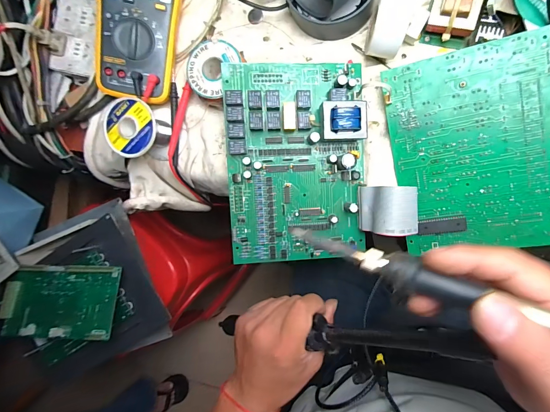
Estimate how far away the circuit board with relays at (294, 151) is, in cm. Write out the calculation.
Edges: (293, 63), (293, 261)
Physical size ≈ 22.2 cm
Size in pixels = 261 - 63 = 198 px
Focal length ≈ 310 px
Distance = focal length · physical size / size in pixels = 310 · 22.2 / 198 = 34.8 cm
